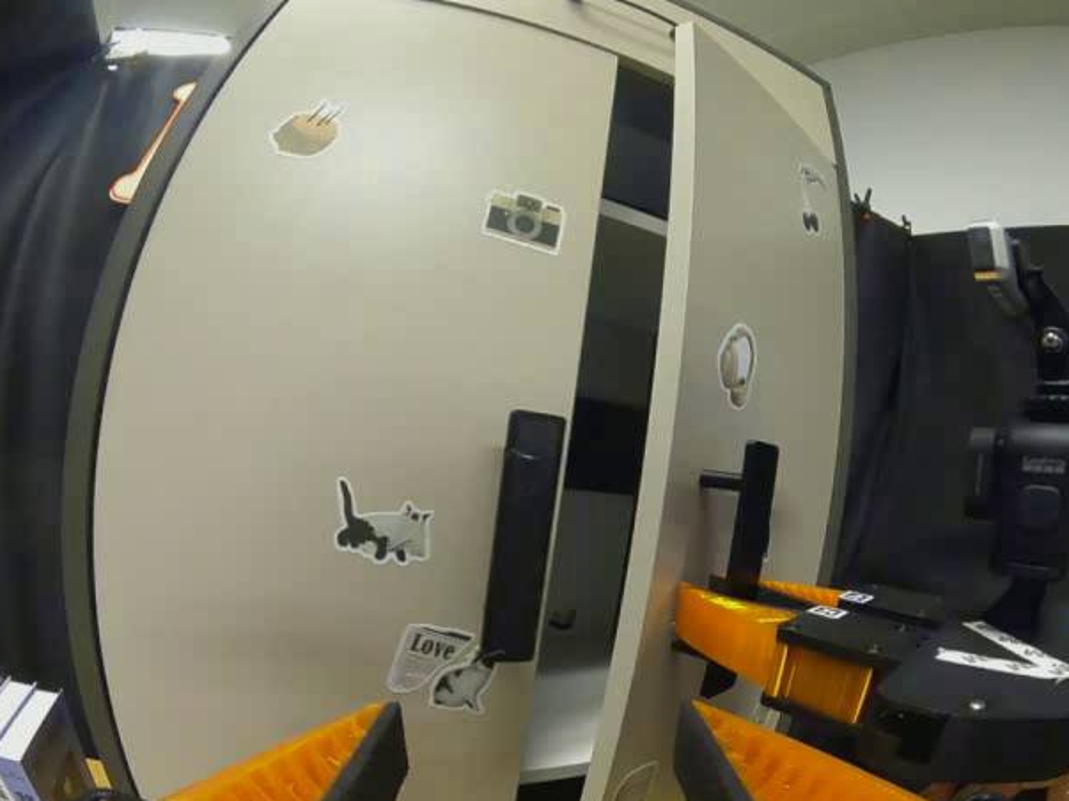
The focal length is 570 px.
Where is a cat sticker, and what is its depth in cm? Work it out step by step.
Pixel: (385, 536)
Edge pixels: (340, 514), (428, 543)
Apparent size = √((428 - 340)² + (543 - 514)²) = 93 px
Actual size ≈ 4.8 cm
Distance = focal length × actual size / apparent size = 570 × 4.8 / 93 = 29.4 cm
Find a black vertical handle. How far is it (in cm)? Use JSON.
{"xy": [536, 429], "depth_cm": 27.3}
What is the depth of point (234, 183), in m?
0.231
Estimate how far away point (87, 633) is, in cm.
20.3
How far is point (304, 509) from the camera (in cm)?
26.0
